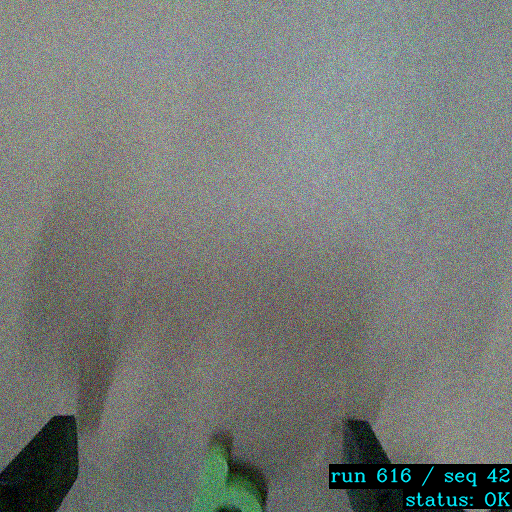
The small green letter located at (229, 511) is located one inch from the end effector's fingertips.
